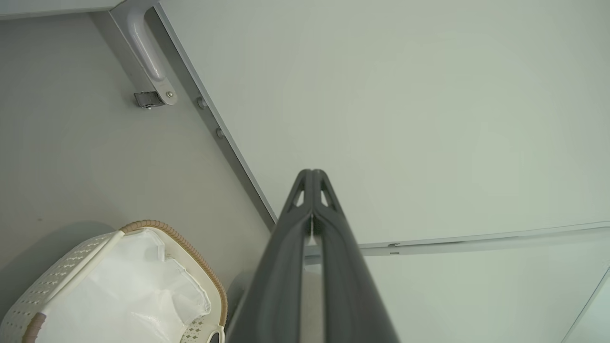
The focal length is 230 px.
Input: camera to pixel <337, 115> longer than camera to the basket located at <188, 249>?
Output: Yes
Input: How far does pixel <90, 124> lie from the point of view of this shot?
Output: 434mm
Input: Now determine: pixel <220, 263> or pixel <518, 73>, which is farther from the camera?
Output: Pixel <220, 263>
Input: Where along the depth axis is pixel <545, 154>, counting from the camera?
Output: 571mm
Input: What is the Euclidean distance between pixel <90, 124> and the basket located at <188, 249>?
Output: 315mm
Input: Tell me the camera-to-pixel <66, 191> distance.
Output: 382mm
